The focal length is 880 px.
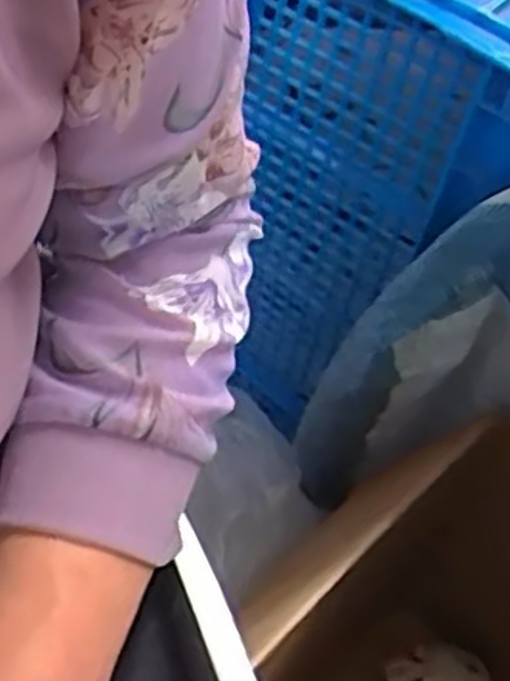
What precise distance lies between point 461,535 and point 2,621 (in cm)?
49.7

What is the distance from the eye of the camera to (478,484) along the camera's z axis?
684mm

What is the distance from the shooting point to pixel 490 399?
640 millimetres

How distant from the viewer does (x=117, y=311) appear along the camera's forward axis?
1.119 ft

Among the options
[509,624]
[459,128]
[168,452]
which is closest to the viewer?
[168,452]

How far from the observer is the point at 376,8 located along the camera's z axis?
527 mm

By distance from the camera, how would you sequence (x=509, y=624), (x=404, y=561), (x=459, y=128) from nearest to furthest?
1. (x=459, y=128)
2. (x=509, y=624)
3. (x=404, y=561)

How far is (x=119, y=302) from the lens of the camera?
13.44 inches

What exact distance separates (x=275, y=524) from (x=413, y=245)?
22.4cm

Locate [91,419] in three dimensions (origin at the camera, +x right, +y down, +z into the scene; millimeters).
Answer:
(-59, 27, 321)

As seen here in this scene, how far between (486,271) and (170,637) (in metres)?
0.32

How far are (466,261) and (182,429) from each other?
29.3 cm

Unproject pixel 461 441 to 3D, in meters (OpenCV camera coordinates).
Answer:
(0.137, 0.064, 0.626)

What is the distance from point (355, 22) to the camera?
552 millimetres

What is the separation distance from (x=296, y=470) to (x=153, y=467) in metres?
0.40

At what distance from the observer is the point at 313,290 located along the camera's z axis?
2.414 feet

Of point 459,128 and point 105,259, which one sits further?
point 459,128

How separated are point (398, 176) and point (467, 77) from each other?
0.10m

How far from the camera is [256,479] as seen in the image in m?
0.68

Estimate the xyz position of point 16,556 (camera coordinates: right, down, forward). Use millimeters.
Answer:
(-79, 70, 302)

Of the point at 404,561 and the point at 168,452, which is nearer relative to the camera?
the point at 168,452

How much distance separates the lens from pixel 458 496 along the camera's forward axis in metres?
0.71
